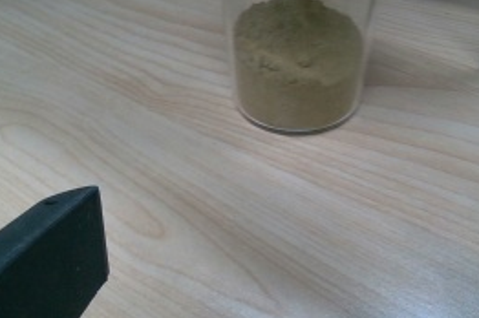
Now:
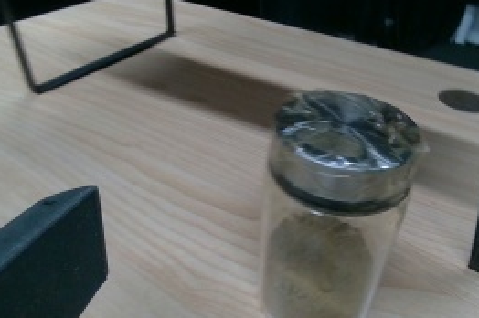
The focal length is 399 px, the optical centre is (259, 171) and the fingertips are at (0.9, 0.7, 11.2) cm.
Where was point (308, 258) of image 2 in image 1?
[282, 36]
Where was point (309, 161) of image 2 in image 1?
out of view
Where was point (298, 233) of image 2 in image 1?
[267, 12]
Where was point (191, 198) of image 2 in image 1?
[166, 23]
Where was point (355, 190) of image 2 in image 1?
out of view
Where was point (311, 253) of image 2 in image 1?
[286, 30]
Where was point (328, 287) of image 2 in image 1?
[306, 62]
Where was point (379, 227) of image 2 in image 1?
out of view
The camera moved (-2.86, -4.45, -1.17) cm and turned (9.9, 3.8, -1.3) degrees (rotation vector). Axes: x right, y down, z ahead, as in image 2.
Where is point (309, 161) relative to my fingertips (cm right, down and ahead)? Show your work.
In image 1: out of view, so can't triangulate
Depth ≈ 16.6 cm
Right of the camera = (x − centre x) × depth ÷ focal length = (309 − 259) × 16.6 ÷ 399 = 2.1 cm
Down from the camera = (y − centre y) × depth ÷ focal length = (161 − 171) × 16.6 ÷ 399 = -0.4 cm
From the fingertips = (right, down, depth) − fingertips = (2.1, -0.4, 16.6) − (0.9, 0.7, 11.2) = (1.2, -1.1, 5.4) cm
If I closed now, would that point be between the fingertips? no
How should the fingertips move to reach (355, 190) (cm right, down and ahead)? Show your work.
In image 1: out of view, so can't triangulate
Depth ≈ 17.0 cm
Right of the camera = (x − centre x) × depth ÷ focal length = (355 − 259) × 17.0 ÷ 399 = 4.1 cm
Down from the camera = (y − centre y) × depth ÷ focal length = (190 − 171) × 17.0 ÷ 399 = 0.8 cm
From the fingertips = (right, down, depth) − fingertips = (4.1, 0.8, 17.0) − (0.9, 0.7, 11.2) = (3.2, 0.1, 5.8) cm
If I closed now, would that point be between the fingertips? no
